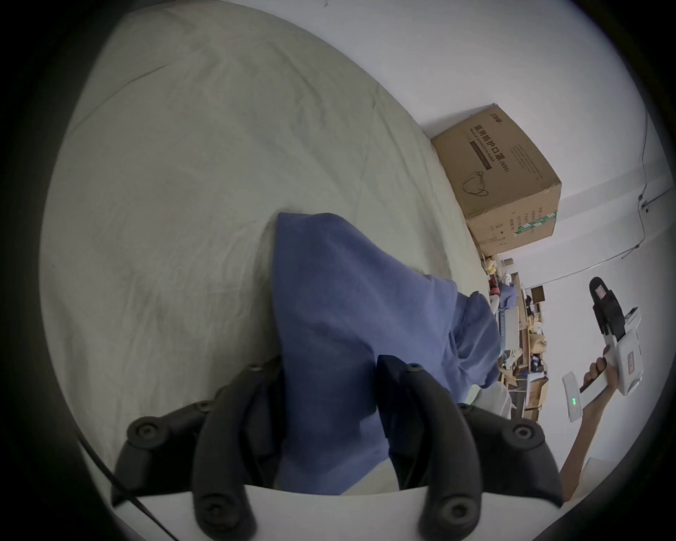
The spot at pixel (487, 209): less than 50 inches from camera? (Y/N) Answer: Y
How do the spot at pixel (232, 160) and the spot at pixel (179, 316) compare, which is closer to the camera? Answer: the spot at pixel (179, 316)
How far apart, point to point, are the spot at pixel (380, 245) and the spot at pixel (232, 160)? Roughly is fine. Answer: 6 inches
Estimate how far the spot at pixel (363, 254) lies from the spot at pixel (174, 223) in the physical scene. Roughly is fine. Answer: 4 inches
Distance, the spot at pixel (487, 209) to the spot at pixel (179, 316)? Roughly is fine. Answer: 37 inches
